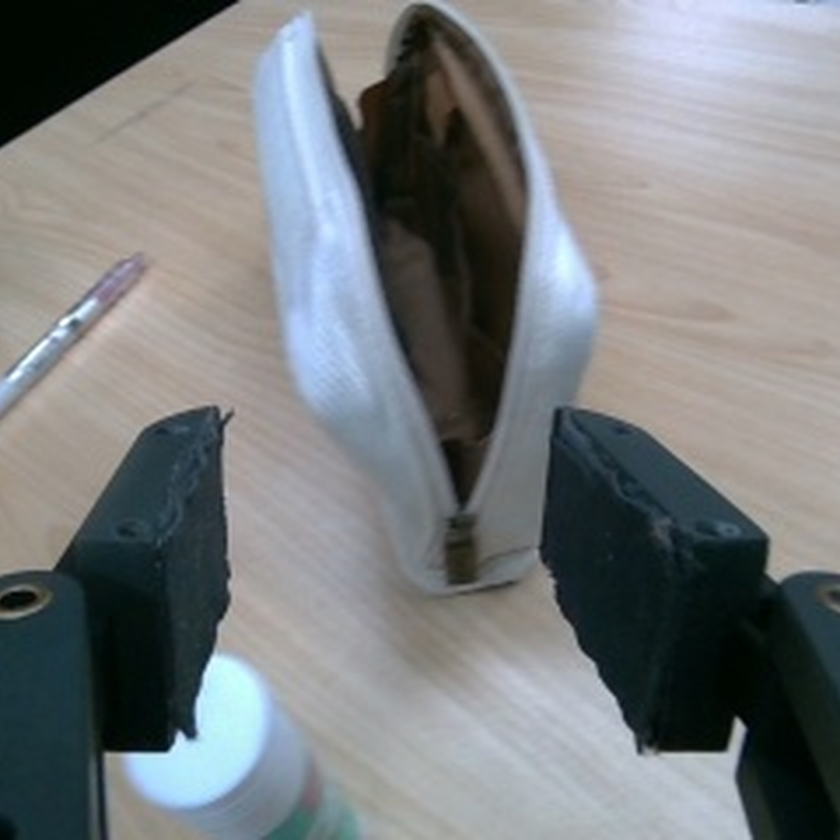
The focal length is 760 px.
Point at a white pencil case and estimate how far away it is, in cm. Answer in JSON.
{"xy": [453, 183], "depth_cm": 25.5}
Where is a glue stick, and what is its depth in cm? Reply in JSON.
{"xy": [239, 782], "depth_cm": 12.0}
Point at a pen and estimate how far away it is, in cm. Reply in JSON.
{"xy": [29, 369], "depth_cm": 34.4}
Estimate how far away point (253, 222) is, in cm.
39.4
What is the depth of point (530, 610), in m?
0.23
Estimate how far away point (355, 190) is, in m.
0.19
